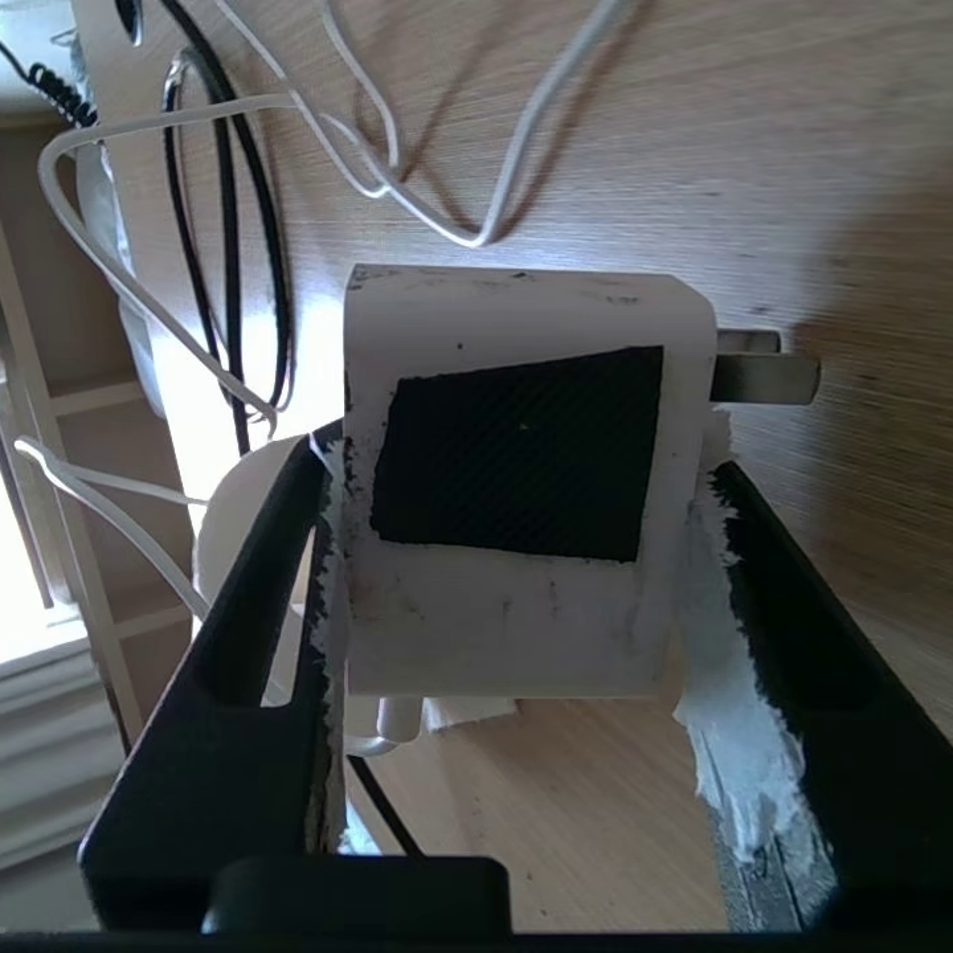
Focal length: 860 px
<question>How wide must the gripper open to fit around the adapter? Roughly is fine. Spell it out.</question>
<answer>five centimetres</answer>
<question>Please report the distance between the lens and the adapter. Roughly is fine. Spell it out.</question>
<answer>eleven centimetres</answer>
